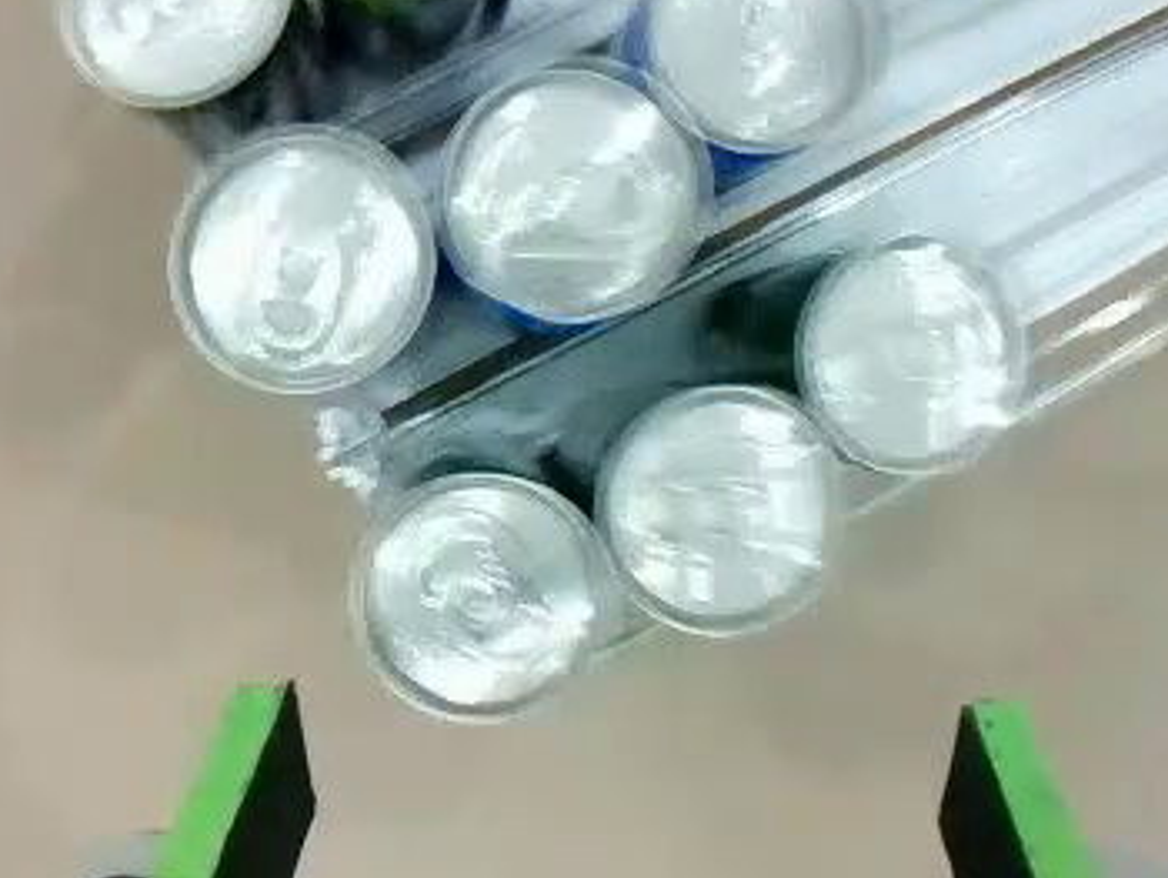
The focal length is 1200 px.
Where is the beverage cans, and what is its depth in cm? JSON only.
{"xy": [568, 191], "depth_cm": 23.4}
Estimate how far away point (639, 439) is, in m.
0.24
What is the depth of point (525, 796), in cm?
38.4
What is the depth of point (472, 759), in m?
0.38
